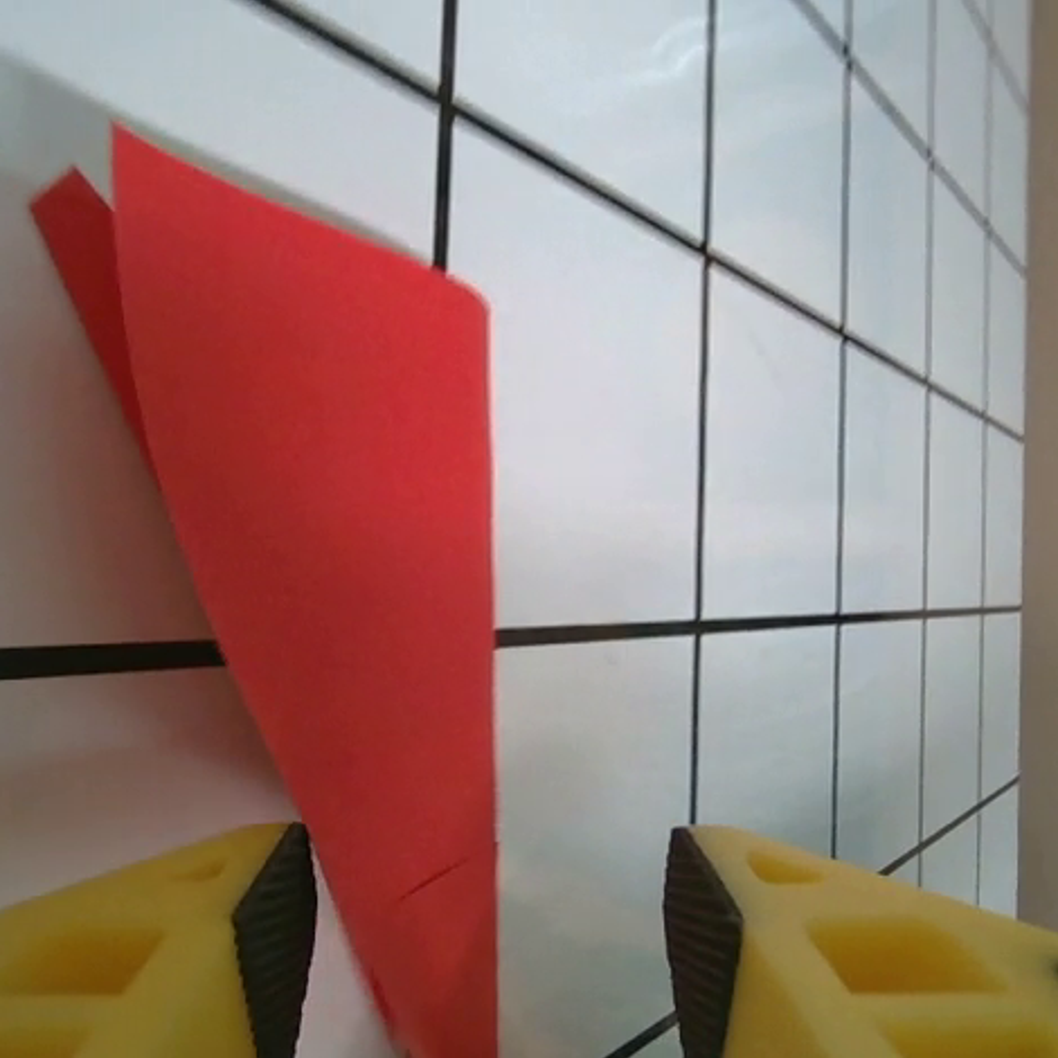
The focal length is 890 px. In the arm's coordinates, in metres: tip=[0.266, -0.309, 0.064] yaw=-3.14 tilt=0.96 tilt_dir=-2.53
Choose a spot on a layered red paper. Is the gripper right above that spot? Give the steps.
Layered red paper: at (293, 368)
Spot straight below the gripper: (205, 782)
Gap right in the picture ≈ 0.013 m
Gap up in the picture ≈ 0.063 m
Picture right, in the arm's axes = (cos(yaw), sin(yaw)) = (cos(-3.14), sin(-3.14)) = (-1.000, -0.002)
Picture up, in the arm's axes = (-sin(yaw), cos(yaw)) = (0.002, -1.000)
Move = gap right × picture right + gap up × picture up = 0.013 × (-1.000, -0.002) + 0.063 × (0.002, -1.000) = (-0.013, -0.063) m
Goal = tip + move = (0.266, -0.309) + (-0.013, -0.063) = (0.253, -0.372) m
Length of the move = √((-0.013)² + (-0.063)²) = 0.064 m
Lined up (within 0.02 m)? 0.064 ≥ 0.02, so no
